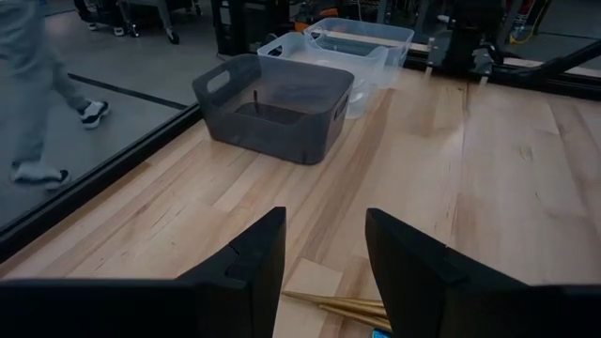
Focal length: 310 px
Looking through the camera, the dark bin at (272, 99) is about 51.5 cm away.
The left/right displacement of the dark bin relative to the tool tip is 6.2 cm left.
